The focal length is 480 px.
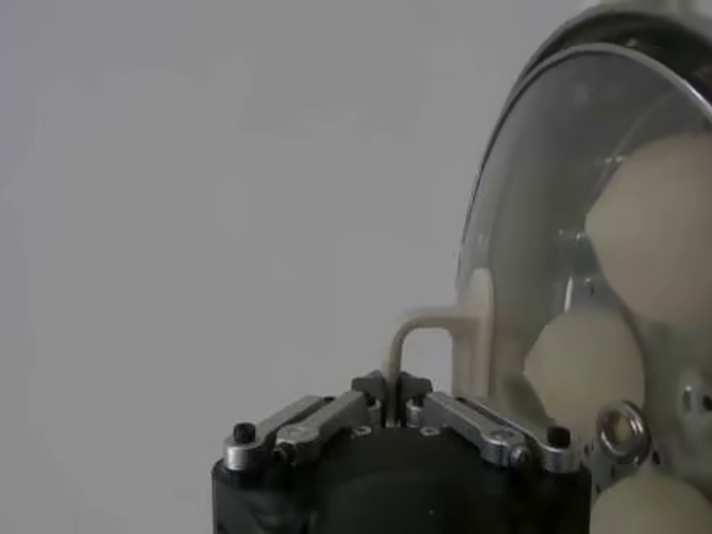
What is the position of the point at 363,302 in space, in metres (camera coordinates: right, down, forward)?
(0.008, 0.041, 0.549)

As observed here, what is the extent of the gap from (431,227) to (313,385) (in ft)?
0.742

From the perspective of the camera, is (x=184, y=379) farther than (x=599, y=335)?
Yes

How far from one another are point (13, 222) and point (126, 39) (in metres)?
0.244

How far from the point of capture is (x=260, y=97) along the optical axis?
0.553 m

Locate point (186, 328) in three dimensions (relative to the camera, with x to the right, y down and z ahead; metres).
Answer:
(-0.191, 0.070, 0.540)

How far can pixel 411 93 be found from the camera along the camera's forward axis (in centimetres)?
56.2

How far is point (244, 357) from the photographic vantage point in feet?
1.774

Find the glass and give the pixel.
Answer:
(527, 189)

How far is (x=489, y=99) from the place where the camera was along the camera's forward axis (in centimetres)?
56.7

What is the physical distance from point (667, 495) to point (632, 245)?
10.5cm

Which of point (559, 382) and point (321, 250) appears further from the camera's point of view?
point (321, 250)

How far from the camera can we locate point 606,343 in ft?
0.876

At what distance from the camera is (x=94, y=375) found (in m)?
0.535

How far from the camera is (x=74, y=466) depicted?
1.741 ft

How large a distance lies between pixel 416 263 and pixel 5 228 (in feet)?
1.532

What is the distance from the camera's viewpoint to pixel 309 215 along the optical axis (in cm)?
55.0

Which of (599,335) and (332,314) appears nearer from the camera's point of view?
(599,335)
